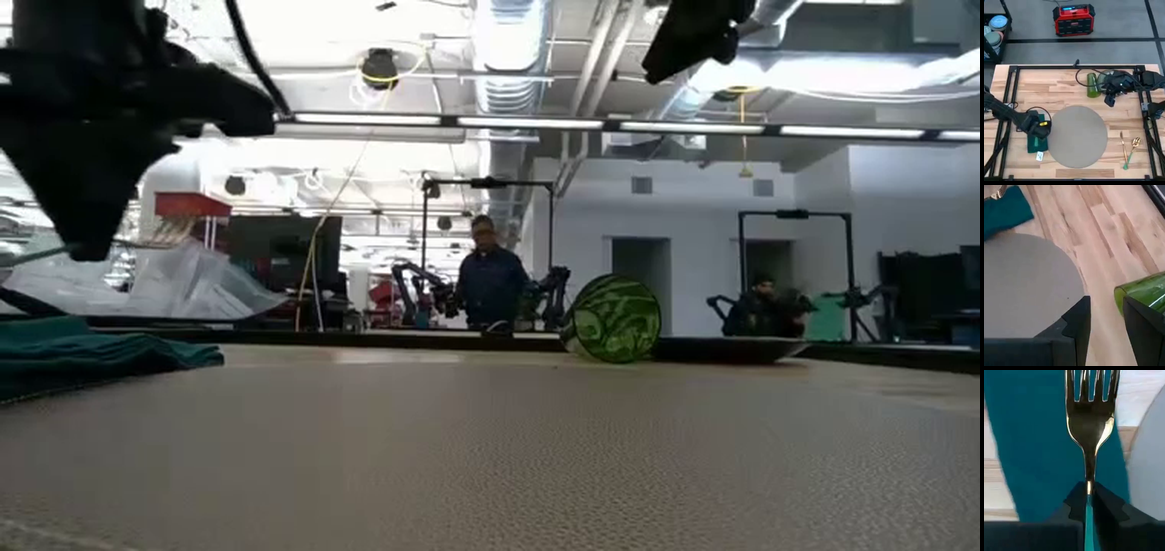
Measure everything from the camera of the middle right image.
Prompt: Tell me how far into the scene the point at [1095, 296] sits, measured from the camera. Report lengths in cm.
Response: 37.8 centimeters

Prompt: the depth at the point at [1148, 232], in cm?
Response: 42.9 centimeters

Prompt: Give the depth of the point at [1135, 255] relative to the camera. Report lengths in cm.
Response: 40.7 centimeters

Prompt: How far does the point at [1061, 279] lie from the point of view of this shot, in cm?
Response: 40.2 centimeters

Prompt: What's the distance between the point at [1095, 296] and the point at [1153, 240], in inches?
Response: 8.7 inches

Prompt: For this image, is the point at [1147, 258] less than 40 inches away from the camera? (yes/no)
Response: Yes

